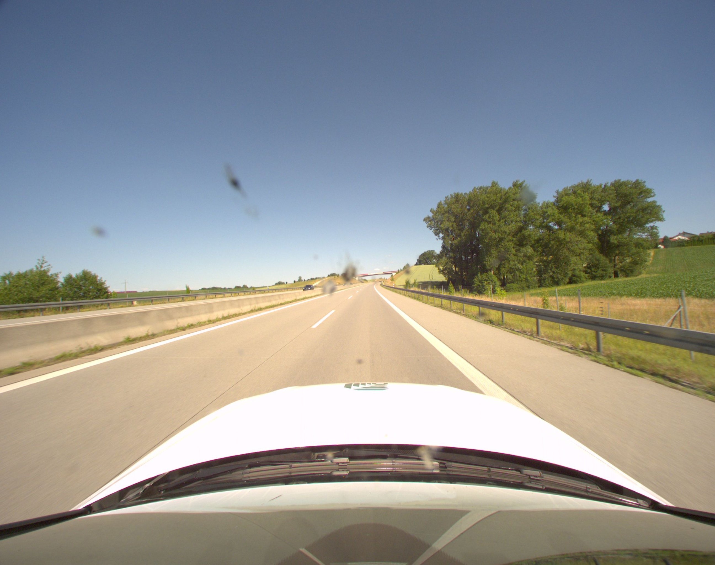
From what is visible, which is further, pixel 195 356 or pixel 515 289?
pixel 515 289

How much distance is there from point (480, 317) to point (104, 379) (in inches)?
455

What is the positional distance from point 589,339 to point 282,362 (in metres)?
7.94

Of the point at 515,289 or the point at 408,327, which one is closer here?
the point at 408,327

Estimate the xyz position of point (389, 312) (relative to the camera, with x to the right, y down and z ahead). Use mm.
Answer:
(1398, 1617, 13765)

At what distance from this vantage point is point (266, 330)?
9002mm

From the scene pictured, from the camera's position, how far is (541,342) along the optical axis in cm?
668

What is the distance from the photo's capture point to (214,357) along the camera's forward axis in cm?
574

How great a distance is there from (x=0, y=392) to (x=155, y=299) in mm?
24475

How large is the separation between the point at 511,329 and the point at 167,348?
9.80m

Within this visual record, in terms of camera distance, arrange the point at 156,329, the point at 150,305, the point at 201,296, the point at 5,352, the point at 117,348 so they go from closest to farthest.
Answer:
the point at 5,352 < the point at 117,348 < the point at 156,329 < the point at 150,305 < the point at 201,296

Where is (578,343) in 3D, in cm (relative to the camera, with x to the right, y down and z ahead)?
(509, 146, 631)

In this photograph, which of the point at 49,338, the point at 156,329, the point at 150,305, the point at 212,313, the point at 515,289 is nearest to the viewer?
the point at 49,338

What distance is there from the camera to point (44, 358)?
5.39m

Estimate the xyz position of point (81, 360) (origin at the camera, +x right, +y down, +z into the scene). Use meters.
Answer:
(-5.80, 1.62, 5.51)

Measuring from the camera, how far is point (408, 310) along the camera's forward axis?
14849 mm

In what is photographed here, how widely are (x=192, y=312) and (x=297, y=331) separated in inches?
184

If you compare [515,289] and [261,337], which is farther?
[515,289]

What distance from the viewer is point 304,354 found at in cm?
579

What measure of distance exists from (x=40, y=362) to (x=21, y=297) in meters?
23.7

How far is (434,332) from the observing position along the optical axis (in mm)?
8190

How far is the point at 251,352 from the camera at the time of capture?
5.99 meters

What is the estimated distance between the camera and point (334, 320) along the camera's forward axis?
433 inches
